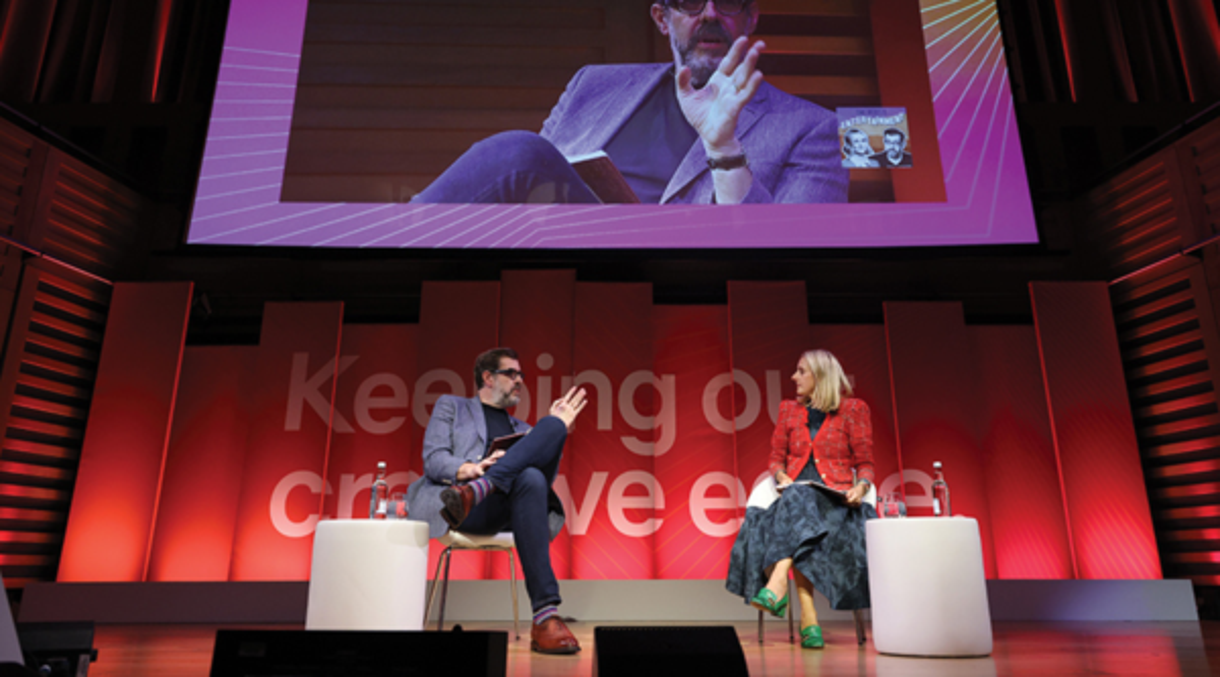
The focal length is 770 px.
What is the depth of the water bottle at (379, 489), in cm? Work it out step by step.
Endpoints: (379, 461), (377, 518)
Physical size ≈ 18.4 cm
Size in pixels = √((379 - 377)² + (518 - 461)²) = 57 px
Depth = focal length × physical size / size in pixels = 770 × 18.4 / 57 = 248.6 cm
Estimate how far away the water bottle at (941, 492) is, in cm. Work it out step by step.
Endpoints: (937, 461), (943, 516)
Physical size ≈ 18.5 cm
Size in pixels = √((943 - 937)² + (516 - 461)²) = 55 px
Depth = focal length × physical size / size in pixels = 770 × 18.5 / 55 = 259.0 cm
